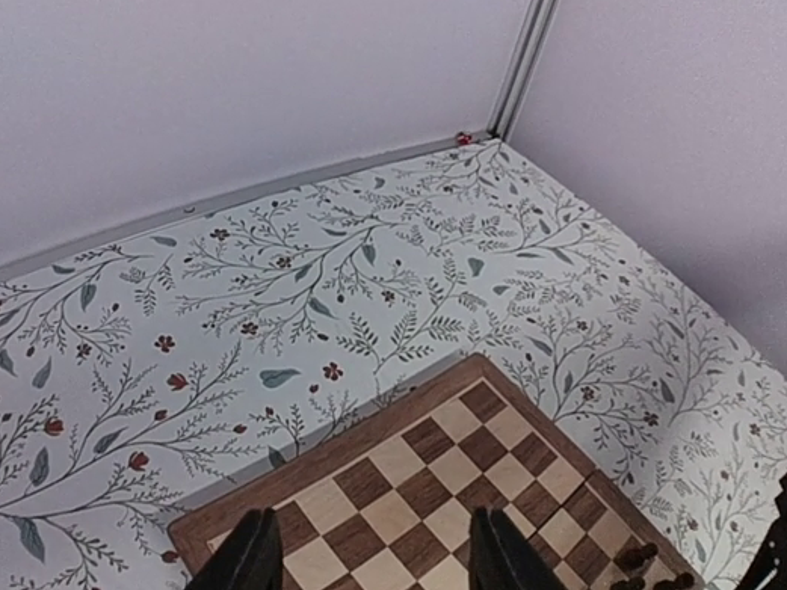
### How should the TCP move, along its own three axes, to reach the small pawn at [683, 581]? Answer in a sentence.
You'd move 21.6 centimeters right, 22.5 centimeters down and 9.0 centimeters forward.

